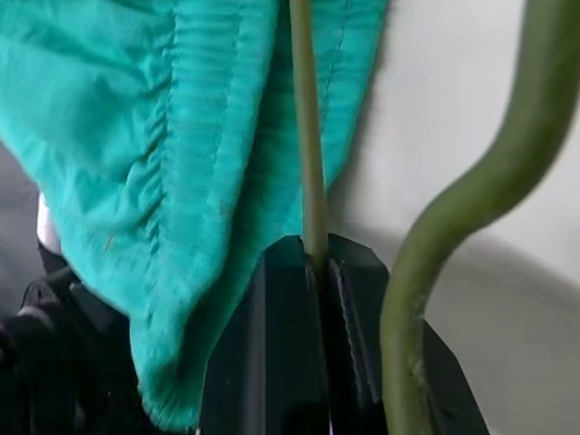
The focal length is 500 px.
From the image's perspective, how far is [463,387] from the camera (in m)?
0.064

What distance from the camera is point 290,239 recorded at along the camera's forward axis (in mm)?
79

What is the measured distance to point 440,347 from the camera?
6.5 cm

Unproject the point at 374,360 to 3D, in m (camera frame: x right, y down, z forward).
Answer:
(0.011, 0.018, 0.064)

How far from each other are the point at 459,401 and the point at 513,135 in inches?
1.31

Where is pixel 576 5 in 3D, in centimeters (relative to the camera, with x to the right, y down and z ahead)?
(2.5, -1.9, 4.4)

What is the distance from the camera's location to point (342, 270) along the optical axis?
0.076 m

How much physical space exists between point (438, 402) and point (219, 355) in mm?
27

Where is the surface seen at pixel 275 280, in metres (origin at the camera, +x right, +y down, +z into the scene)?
(-0.002, 0.009, 0.070)

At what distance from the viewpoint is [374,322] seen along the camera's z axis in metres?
0.067

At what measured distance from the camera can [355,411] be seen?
0.205ft

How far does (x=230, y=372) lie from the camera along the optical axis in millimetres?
62

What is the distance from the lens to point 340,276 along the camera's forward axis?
0.075 meters

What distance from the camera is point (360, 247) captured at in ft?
0.274
